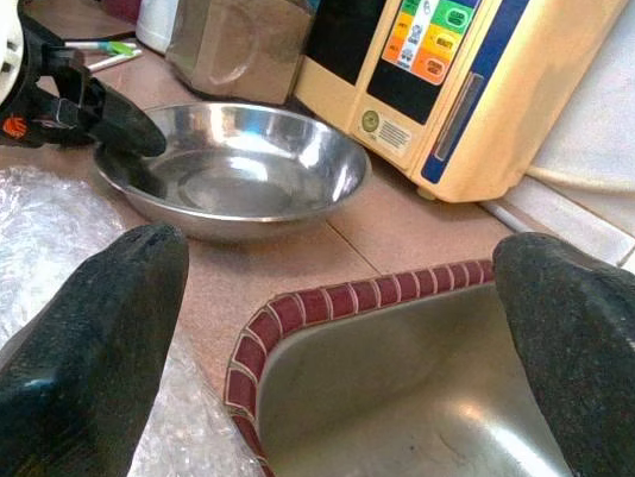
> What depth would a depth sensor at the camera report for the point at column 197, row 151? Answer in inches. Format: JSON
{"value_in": 13.1}
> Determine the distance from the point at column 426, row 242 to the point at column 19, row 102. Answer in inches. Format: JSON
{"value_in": 10.7}
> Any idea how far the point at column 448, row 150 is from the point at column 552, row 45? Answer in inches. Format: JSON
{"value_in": 4.0}
